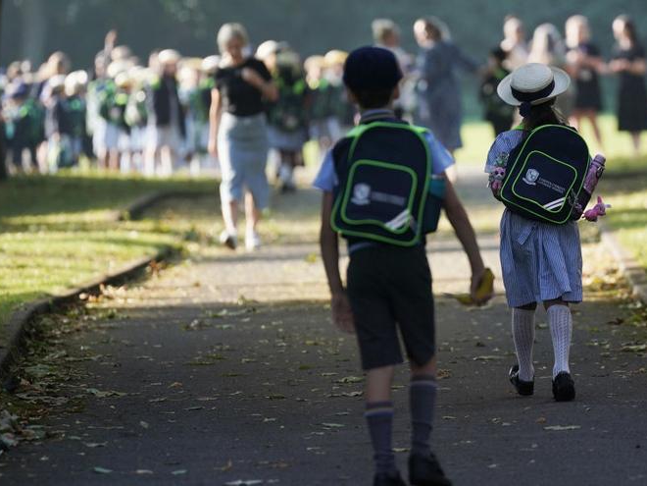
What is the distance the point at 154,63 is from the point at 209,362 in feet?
142

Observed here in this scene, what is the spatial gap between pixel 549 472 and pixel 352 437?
200cm

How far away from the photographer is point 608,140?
75579 millimetres

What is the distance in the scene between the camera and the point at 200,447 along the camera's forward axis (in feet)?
51.5

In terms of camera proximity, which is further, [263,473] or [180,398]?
[180,398]

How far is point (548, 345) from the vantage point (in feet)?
71.3

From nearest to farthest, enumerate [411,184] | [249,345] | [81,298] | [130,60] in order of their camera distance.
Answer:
[411,184], [249,345], [81,298], [130,60]

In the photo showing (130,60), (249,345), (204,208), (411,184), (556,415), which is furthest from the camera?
(130,60)

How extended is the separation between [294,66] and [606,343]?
26761mm

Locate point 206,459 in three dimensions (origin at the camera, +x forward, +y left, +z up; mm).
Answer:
(15153, 476, -877)

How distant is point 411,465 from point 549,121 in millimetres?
4592

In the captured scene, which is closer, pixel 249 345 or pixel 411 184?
pixel 411 184

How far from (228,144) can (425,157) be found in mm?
20611

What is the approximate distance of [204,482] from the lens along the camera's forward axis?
46.4 ft

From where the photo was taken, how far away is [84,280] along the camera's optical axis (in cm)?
2778

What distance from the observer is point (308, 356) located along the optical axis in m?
21.4

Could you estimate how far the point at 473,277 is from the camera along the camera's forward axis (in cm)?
1379

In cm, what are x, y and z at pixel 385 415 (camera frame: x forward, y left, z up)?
(1339, -22, -62)

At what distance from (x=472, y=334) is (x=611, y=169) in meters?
27.6

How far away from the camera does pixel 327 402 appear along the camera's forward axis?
1809 centimetres

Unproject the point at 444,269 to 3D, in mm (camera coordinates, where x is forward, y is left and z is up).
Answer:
(30649, -996, -218)

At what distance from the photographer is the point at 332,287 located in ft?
44.8
